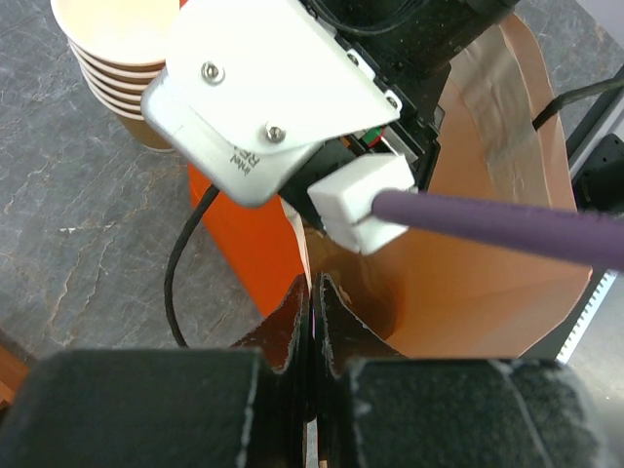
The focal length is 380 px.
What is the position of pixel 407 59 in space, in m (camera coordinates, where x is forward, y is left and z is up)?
(0.146, -0.034, 0.067)

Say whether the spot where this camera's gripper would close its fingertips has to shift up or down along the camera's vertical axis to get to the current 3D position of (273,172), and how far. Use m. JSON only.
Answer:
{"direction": "up", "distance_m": 0.035}

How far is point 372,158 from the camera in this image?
88 millimetres

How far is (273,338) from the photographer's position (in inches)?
3.38

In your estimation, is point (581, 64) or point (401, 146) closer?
point (401, 146)

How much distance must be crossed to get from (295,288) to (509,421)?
10.0 cm

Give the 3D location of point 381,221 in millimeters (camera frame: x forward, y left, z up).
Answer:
(81, -13, 3)

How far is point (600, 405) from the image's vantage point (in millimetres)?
433

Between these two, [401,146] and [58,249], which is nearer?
[401,146]

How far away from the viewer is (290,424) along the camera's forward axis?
58 millimetres

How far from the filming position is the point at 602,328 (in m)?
0.458

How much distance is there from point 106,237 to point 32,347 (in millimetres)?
108

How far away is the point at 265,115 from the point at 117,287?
312mm

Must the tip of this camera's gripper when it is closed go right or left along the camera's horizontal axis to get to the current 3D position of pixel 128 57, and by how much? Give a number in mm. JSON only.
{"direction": "left", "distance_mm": 114}

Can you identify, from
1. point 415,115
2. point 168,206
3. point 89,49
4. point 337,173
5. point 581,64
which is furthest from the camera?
point 581,64

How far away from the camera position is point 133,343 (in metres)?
0.337

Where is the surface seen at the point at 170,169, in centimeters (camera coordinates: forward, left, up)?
(37.9, 14.7, 6.6)

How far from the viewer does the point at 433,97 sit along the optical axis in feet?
0.509

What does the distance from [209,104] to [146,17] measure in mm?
202

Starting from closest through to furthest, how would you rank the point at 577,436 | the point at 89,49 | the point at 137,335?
the point at 577,436 < the point at 89,49 < the point at 137,335

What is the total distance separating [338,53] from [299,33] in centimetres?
1.2

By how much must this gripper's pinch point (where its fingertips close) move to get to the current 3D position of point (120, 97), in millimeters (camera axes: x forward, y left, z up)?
(122, 140, 117)

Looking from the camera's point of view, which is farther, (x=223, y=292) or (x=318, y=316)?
(x=223, y=292)

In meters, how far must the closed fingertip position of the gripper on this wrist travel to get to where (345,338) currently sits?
0.064

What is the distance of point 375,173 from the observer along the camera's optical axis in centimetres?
7.9

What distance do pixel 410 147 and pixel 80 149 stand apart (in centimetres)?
34.5

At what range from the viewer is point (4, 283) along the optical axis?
0.324 m
